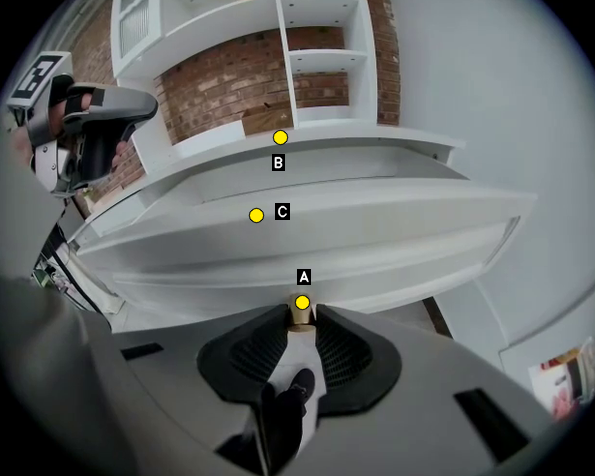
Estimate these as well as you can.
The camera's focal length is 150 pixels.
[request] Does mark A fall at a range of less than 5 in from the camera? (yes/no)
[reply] Yes.
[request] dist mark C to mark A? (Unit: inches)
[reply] It comes to 2.4 in.
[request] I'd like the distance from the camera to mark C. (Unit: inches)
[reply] Its depth is about 2.6 in.
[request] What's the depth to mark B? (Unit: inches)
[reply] Depth: 6.4 in.
